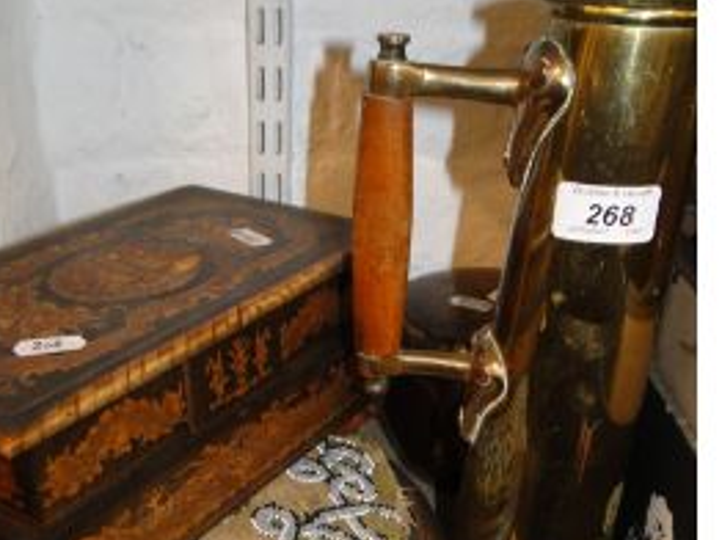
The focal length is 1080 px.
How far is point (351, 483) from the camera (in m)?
0.61
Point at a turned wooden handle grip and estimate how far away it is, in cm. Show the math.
Location: (381, 224)
Endpoints: (376, 356), (387, 97)
Apparent span = sqrt((387 - 376)^2 + (356 - 97)^2) = 259 px
True span: about 12.0 cm
Depth = focal length * true span / apparent span = 1080 * 12.0 / 259 = 50.0 cm
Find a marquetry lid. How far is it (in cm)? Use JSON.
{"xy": [106, 309], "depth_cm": 52.3}
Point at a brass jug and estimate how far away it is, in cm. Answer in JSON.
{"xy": [541, 320], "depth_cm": 48.3}
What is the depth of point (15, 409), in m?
0.45
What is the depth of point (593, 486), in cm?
52.1
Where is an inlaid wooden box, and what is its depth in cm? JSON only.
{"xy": [119, 398], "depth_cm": 47.3}
